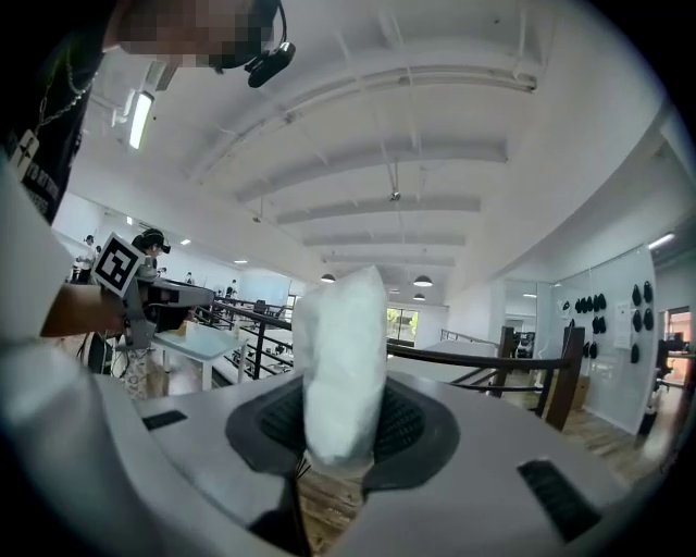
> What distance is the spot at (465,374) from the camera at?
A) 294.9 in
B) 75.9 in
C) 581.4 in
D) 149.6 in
B) 75.9 in
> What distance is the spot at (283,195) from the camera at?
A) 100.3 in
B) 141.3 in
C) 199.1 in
B) 141.3 in
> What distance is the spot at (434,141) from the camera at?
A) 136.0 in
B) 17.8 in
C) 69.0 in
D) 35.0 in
C) 69.0 in
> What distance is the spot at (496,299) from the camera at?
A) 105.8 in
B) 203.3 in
A) 105.8 in
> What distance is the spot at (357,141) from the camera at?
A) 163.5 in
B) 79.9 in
B) 79.9 in
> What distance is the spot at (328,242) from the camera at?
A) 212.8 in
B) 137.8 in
A) 212.8 in
